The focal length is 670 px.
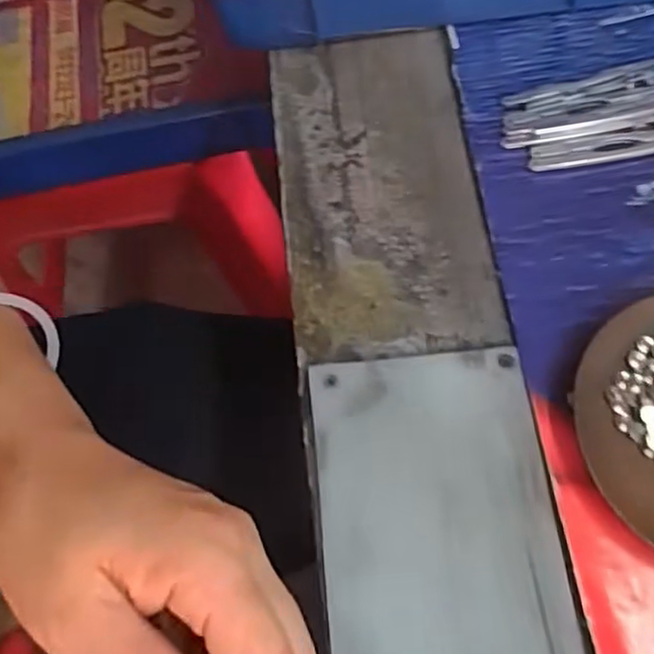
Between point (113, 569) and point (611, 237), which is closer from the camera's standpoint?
point (113, 569)

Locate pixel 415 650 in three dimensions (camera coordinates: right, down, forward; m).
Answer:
(0.034, 0.119, 0.260)

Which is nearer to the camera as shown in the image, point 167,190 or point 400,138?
point 400,138

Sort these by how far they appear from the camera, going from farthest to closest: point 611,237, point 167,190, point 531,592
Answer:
point 167,190, point 611,237, point 531,592

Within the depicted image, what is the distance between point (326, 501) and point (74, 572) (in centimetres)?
10.4

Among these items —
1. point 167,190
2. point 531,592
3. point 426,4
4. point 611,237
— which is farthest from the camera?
point 167,190

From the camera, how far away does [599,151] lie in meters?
0.337

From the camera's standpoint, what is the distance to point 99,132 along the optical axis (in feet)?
1.658

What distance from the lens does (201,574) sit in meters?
0.201

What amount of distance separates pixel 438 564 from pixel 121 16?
597 mm

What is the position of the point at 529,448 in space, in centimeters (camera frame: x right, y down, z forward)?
(8.6, 4.9, 28.1)

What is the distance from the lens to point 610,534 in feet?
0.889

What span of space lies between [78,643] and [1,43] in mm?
615

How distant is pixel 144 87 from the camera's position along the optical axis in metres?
0.602

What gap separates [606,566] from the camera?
0.876 ft

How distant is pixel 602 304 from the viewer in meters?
0.308

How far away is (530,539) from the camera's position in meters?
0.269

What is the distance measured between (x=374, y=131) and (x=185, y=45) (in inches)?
13.42

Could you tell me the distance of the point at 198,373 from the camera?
494mm

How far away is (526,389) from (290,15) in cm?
23.1

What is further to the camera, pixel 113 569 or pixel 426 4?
pixel 426 4

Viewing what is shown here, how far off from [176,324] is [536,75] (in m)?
0.294

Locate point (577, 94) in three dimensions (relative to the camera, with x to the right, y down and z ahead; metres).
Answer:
(0.139, -0.129, 0.348)
